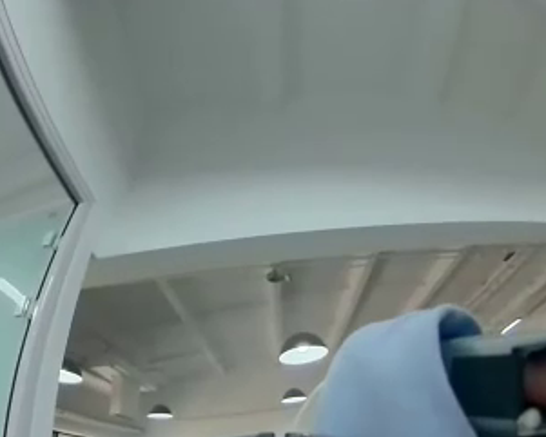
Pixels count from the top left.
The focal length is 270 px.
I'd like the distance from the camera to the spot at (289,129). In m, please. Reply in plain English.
It's roughly 2.03 metres from the lens.
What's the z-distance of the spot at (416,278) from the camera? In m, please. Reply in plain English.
Depth: 4.19 metres.
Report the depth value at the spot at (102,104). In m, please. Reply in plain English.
1.43 metres from the camera.
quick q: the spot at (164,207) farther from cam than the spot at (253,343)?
No.
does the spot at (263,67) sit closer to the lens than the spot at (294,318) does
Yes.
